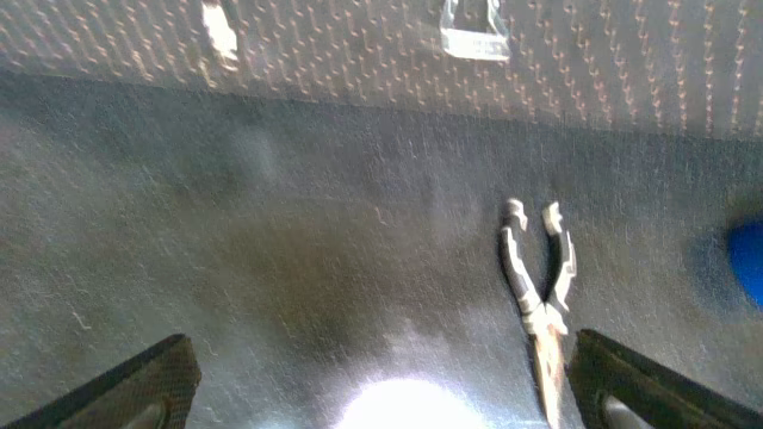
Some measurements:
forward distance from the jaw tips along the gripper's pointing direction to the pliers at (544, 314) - 17.2 centimeters
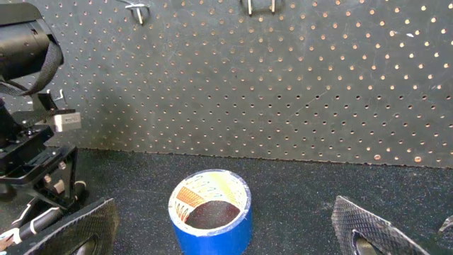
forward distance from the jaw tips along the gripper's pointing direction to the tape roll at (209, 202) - 15.1 centimeters
